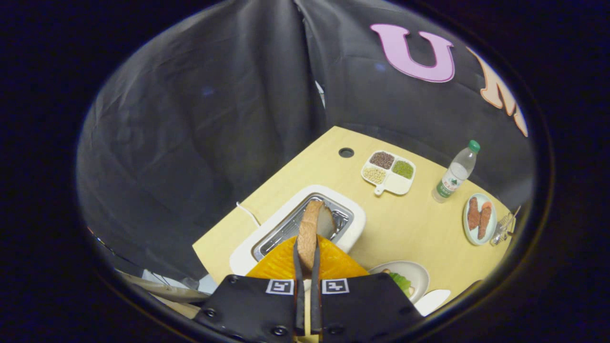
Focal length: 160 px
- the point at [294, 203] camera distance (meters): 0.241
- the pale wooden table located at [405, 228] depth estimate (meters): 0.316
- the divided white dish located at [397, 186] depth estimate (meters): 0.389
